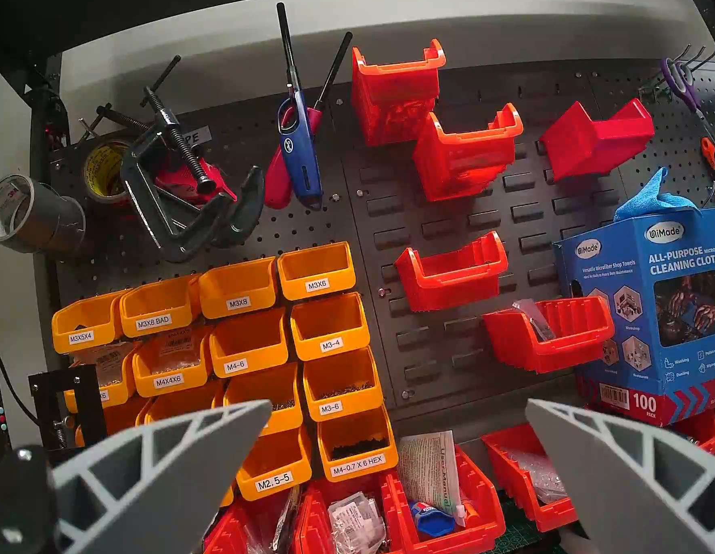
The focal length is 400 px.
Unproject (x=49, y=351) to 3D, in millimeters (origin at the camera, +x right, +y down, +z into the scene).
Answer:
(-454, 104, 538)

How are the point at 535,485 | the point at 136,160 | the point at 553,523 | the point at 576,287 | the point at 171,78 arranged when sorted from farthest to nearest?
the point at 171,78 → the point at 576,287 → the point at 136,160 → the point at 535,485 → the point at 553,523

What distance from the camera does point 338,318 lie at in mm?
533

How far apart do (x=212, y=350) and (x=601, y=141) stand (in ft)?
1.834

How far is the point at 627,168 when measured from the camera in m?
0.606

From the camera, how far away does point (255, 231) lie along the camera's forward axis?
0.580 meters

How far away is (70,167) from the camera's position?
590mm

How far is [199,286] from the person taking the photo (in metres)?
0.495

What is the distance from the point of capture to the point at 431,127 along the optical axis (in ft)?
1.471

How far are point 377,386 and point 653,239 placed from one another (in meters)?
0.359

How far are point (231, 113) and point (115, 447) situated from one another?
0.625m

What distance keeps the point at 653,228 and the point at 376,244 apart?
0.355 meters

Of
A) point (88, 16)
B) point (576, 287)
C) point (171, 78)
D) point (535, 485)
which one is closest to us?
point (535, 485)

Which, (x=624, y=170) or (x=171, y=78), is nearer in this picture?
(x=624, y=170)

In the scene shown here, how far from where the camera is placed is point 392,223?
58.4cm

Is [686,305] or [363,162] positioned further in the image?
[363,162]

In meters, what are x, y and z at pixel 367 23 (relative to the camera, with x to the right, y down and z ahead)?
(0.015, -0.511, 0.763)

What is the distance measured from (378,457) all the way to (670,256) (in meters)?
0.410

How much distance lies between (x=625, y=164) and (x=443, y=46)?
42.1cm

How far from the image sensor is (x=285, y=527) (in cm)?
42.2

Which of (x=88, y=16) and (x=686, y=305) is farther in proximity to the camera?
(x=88, y=16)

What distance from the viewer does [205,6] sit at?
0.619m

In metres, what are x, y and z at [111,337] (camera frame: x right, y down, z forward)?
(-0.305, 0.073, 0.475)
